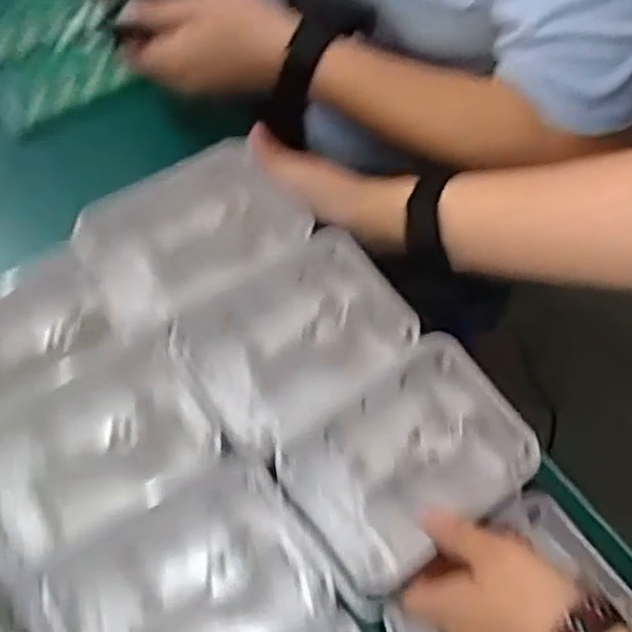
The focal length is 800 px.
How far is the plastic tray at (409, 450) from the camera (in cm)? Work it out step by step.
Opposite edges: (326, 546), (504, 397)
True size ≈ 13.4 cm
Size in the image = √((504 − 326)² + (546 − 397)²) = 232 px
Depth = focal length × true size / size in the image = 800 × 13.4 / 232 = 46.2 cm
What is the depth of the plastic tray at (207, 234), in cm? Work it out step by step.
Opposite edges: (107, 314), (307, 214)
True size ≈ 14.5 cm
Size in the image = √((307 − 107)² + (314 − 214)²) = 224 px
Depth = focal length × true size / size in the image = 800 × 14.5 / 224 = 51.8 cm
